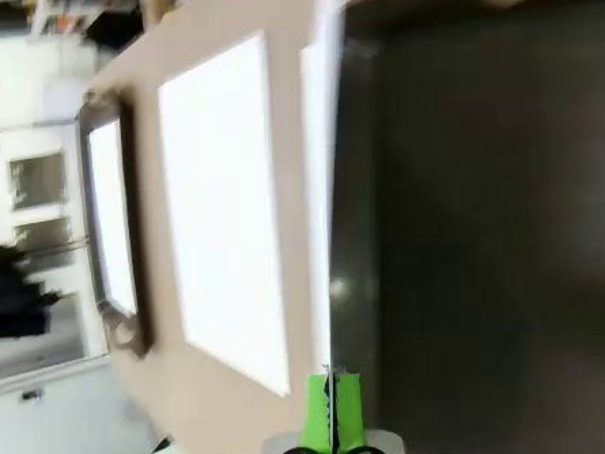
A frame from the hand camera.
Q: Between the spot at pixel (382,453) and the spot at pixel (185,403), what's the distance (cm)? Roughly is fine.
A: 58cm.
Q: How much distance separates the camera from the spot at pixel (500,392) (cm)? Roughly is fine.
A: 22cm.
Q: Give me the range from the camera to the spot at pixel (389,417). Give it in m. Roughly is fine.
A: 0.29m.
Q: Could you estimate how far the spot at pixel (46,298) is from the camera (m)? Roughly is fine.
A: 3.97m.
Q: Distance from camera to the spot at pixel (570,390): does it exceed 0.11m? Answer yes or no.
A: Yes.
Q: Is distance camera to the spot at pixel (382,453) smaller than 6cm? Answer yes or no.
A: No.
